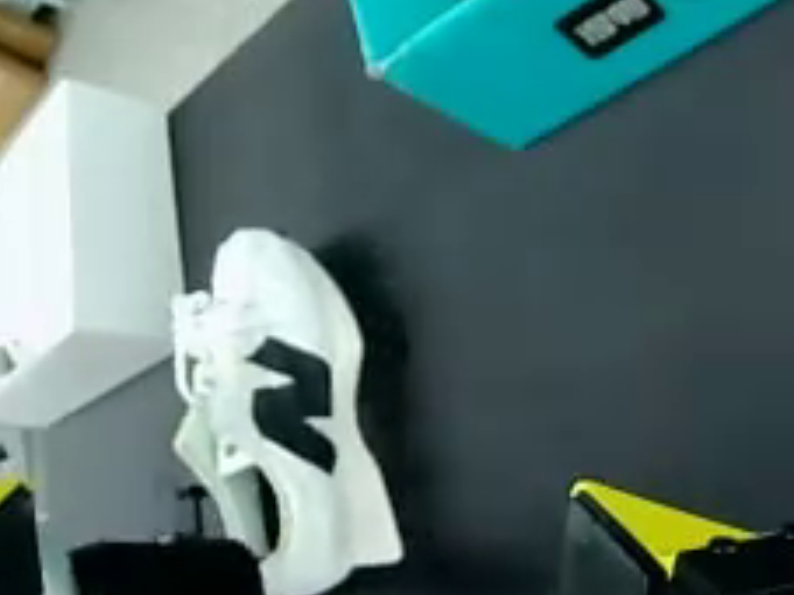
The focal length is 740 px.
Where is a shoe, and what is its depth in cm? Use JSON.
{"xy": [274, 449], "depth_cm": 46.4}
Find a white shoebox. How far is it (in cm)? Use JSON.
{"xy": [64, 264], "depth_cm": 70.8}
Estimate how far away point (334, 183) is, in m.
0.65
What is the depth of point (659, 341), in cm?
41.1
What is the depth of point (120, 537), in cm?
79.8
